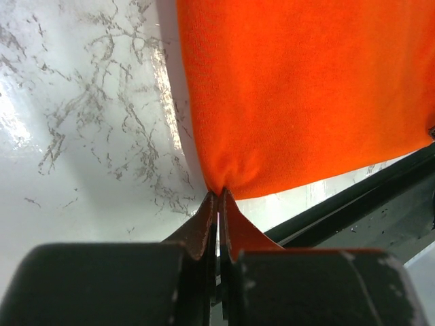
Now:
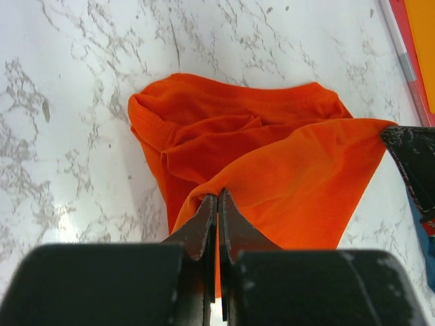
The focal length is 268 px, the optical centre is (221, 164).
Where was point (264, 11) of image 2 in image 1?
out of view
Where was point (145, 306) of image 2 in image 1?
on the gripper
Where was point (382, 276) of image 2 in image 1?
on the gripper
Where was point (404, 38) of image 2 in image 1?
out of view
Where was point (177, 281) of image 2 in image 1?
on the gripper
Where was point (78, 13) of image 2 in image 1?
out of view
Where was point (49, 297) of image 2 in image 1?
on the gripper
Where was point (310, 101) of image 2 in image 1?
out of view
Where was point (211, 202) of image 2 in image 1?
on the gripper
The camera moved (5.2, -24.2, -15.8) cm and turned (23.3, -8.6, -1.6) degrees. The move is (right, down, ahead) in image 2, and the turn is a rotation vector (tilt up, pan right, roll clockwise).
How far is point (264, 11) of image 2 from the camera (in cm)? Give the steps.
Match in image 1: out of view, so can't triangulate
Depth: about 32.3 cm
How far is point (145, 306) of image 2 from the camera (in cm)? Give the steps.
Match in image 1: it moves with the camera, so can't triangulate
Depth: about 3.0 cm
